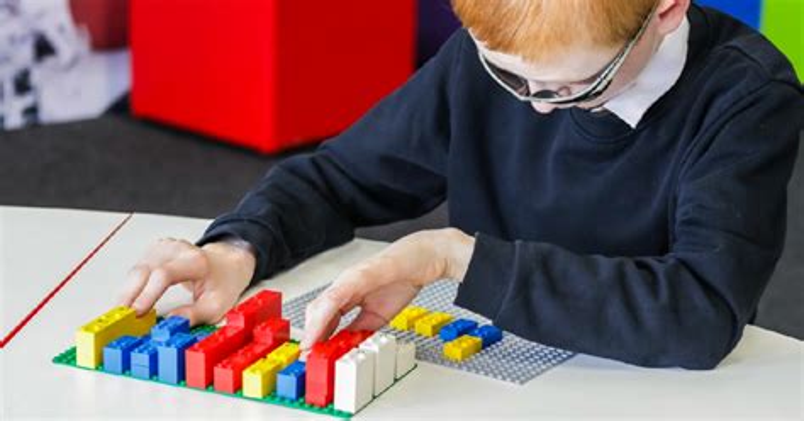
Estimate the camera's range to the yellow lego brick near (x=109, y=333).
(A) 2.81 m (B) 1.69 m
(B) 1.69 m

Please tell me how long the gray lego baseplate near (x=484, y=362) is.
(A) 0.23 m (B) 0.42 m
(A) 0.23 m

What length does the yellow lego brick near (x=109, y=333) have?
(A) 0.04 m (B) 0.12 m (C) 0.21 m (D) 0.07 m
(D) 0.07 m

